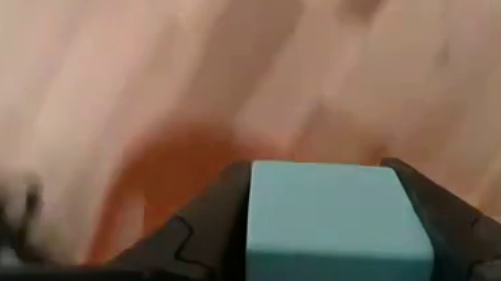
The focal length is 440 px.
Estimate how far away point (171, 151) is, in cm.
25.1
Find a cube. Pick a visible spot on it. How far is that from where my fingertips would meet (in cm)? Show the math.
Where the fingertips would meet: pixel (316, 183), depth: about 11.0 cm
Cube: pixel (341, 256), depth: about 7.2 cm
Forward = object depth - fingertip depth = 7.2 - 11.0 = -3.8 cm
Right of the fingertips: about 0.1 cm
Down from the fingertips: about 0.6 cm
Total distance = sqrt(forward^2 + right^2 + down^2) = sqrt((-3.8)^2 + 0.1^2 + 0.6^2) = 3.8 cm
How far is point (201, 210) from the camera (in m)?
0.077
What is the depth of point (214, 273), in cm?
6.1
